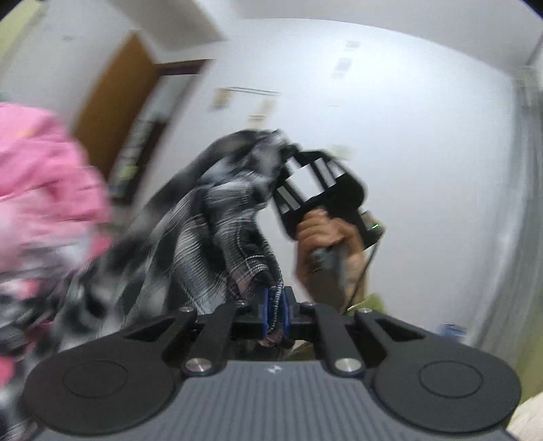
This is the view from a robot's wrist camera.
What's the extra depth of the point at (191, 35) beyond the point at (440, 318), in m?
0.89

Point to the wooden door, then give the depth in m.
(115, 102), 1.86m

